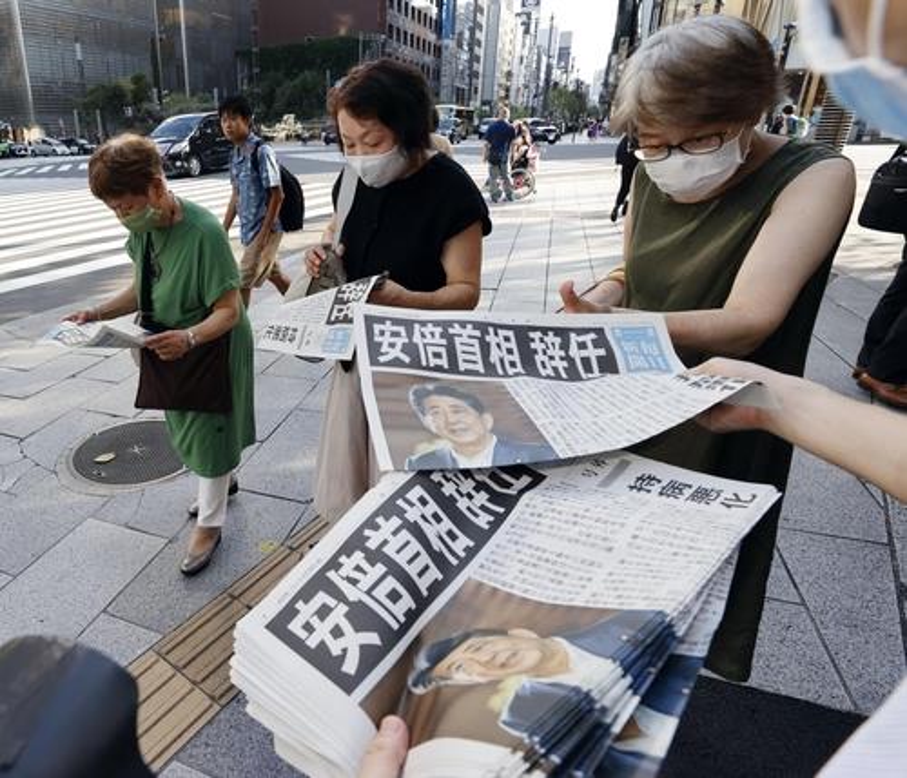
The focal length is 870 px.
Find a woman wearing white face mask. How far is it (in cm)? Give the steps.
Location: (724, 251)
Edge pixels: (708, 17), (746, 675)
Apparent size = √((746 - 708)² + (675 - 17)²) = 659 px
Actual size ≈ 120.5 cm
Distance from the camera = focal length × actual size / apparent size = 870 × 120.5 / 659 = 159.1 cm
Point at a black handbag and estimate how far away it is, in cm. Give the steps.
Location: (184, 372)
Edge pixels: (146, 242), (207, 412)
Apparent size = √((207 - 146)² + (412 - 242)²) = 181 px
Actual size ≈ 56.2 cm
Distance from the camera = focal length × actual size / apparent size = 870 × 56.2 / 181 = 270.1 cm
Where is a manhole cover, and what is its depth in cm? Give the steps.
Location: (124, 457)
Edge pixels: (60, 470), (171, 448)
Apparent size = √((171 - 60)² + (470 - 448)²) = 113 px
Actual size ≈ 48.2 cm
Distance from the camera = focal length × actual size / apparent size = 870 × 48.2 / 113 = 371.1 cm
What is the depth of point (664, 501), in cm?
121.9
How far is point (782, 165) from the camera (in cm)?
157.1
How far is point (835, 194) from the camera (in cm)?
150.5
